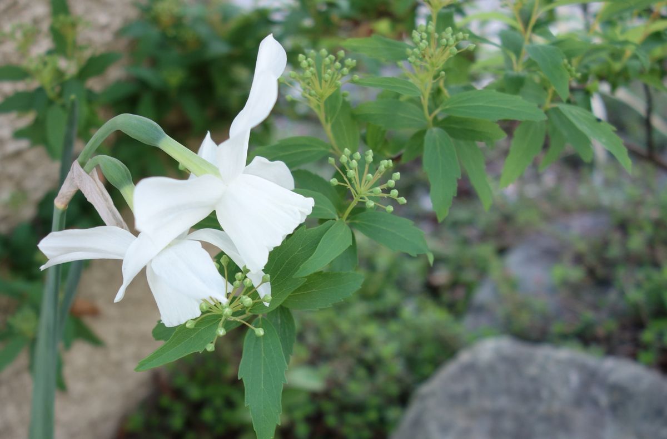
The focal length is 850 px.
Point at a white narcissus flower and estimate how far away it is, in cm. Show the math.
Position in the image: (236, 183)
Edges: (168, 241), (286, 57)
Span in pixels = √((286 - 168)² + (241 - 57)²) = 219 px
Real span ≈ 6.3 cm
Distance = focal length · real span / span in pixels = 850 · 6.3 / 219 = 24.5 cm
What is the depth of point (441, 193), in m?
0.315
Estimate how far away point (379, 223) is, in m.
0.298
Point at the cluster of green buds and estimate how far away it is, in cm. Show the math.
Position in the image: (233, 302)
Edges: (205, 348), (264, 274)
Span in pixels = √((264 - 205)² + (348 - 274)²) = 95 px
Real span ≈ 2.9 cm
Distance = focal length · real span / span in pixels = 850 · 2.9 / 95 = 25.9 cm
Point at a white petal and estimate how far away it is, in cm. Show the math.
Position in the image: (261, 87)
Edges: (244, 131), (279, 43)
Span in pixels = √((279 - 244)² + (131 - 43)²) = 95 px
Real span ≈ 2.6 cm
Distance = focal length · real span / span in pixels = 850 · 2.6 / 95 = 23.3 cm
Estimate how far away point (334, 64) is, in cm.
31.1
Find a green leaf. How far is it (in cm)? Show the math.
Position in the image: (491, 106)
Edges: (443, 103), (543, 113)
Span in pixels = √((543 - 443)² + (113 - 103)²) = 100 px
Real span ≈ 3.7 cm
Distance = focal length · real span / span in pixels = 850 · 3.7 / 100 = 31.4 cm
